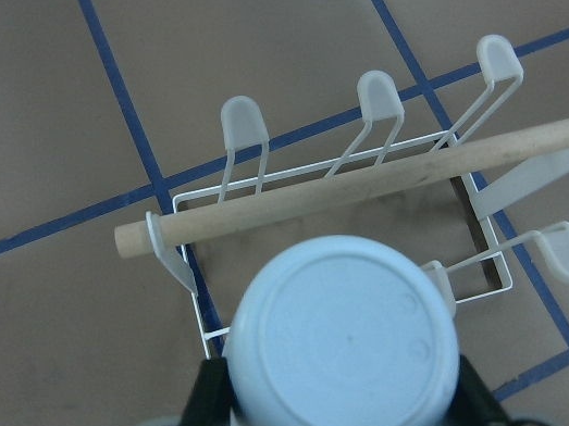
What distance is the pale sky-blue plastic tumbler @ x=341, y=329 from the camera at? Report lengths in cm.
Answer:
13
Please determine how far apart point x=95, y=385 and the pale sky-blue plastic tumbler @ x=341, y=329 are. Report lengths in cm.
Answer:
28
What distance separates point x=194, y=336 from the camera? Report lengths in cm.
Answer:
36
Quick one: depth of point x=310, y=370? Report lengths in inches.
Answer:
5
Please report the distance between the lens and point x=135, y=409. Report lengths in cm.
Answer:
35
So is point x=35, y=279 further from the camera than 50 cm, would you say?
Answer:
no
